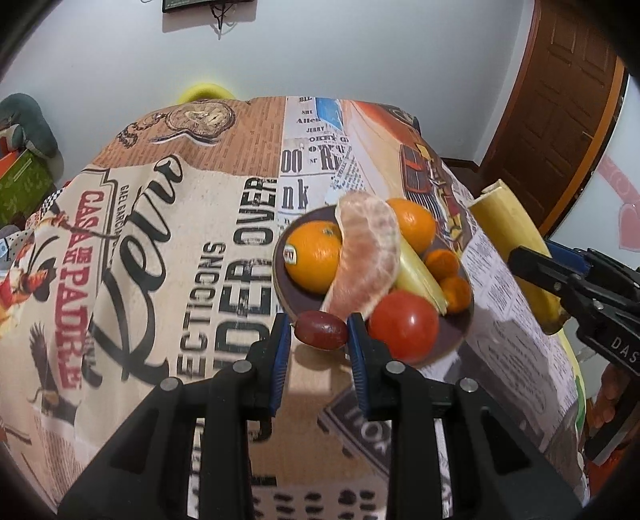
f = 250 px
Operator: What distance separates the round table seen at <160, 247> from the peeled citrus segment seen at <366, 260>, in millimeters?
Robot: About 197 mm.
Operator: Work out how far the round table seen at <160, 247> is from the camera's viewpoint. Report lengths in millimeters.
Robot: About 209 mm.
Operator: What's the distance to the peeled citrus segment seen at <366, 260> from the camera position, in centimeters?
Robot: About 16.5 cm.
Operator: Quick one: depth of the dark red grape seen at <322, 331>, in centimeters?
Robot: About 11.2 cm.
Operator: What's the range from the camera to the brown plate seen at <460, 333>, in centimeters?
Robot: About 17.6 cm.
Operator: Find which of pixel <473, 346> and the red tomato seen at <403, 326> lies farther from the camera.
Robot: Pixel <473, 346>.
